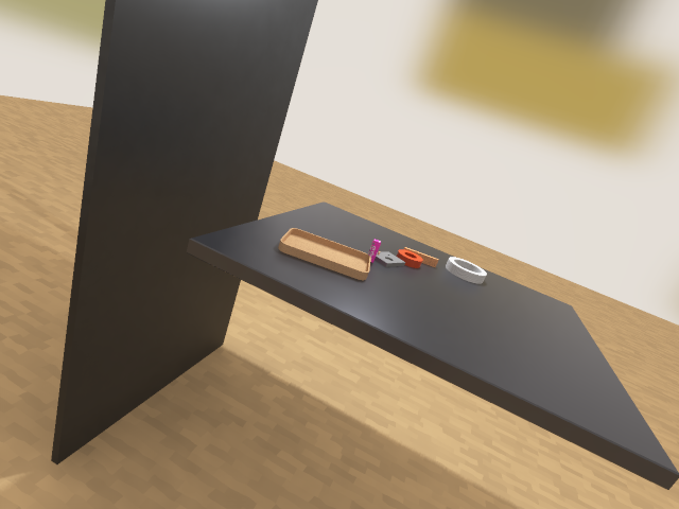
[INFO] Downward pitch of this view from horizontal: 19°
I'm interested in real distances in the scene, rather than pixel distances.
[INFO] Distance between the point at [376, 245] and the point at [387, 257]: 7 centimetres
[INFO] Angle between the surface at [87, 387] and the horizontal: 90°
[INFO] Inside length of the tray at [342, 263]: 18 centimetres
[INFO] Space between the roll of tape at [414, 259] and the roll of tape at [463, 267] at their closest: 9 centimetres
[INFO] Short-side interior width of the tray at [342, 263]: 12 centimetres
